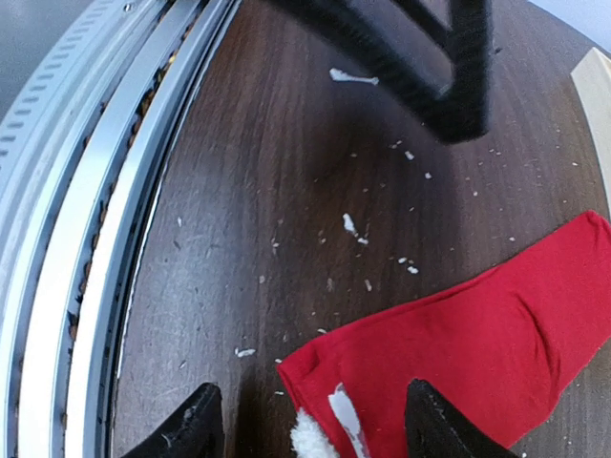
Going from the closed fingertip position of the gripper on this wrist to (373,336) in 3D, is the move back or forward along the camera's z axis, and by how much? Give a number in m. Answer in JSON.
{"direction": "forward", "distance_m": 0.032}

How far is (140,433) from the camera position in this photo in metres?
0.103

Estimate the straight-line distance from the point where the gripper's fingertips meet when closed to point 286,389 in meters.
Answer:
0.032

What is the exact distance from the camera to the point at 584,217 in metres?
0.171

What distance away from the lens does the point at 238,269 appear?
13.7cm

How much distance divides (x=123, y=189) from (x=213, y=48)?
0.115m

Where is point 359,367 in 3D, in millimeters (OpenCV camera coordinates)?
(19, 54, 117)

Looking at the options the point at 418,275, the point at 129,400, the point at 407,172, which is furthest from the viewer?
the point at 407,172

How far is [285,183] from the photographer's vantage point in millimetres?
156

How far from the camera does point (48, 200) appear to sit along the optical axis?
5.24 inches

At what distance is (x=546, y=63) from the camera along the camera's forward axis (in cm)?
26.5

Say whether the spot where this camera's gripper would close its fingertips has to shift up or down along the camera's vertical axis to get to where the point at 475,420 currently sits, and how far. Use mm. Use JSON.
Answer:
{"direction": "down", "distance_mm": 31}

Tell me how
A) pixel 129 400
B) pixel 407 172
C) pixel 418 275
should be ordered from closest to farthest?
pixel 129 400 → pixel 418 275 → pixel 407 172

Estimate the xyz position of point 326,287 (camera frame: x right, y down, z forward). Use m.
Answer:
(0.007, 0.026, 0.139)

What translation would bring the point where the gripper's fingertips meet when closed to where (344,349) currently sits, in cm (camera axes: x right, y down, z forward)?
(1.2, -0.7, 2.7)

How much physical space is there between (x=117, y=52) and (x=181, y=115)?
0.291ft

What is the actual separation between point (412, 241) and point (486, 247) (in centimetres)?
4.6

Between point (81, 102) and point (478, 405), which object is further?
point (81, 102)

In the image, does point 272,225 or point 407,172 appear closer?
point 272,225

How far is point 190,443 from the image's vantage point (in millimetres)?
68

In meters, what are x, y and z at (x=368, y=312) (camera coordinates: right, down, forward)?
(0.026, 0.037, 0.137)

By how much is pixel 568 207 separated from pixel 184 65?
0.919 feet

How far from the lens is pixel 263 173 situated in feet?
0.513

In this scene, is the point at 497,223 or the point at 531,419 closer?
the point at 531,419

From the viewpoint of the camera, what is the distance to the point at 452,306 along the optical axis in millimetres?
134

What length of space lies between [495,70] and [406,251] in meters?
0.207

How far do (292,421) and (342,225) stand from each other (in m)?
0.090
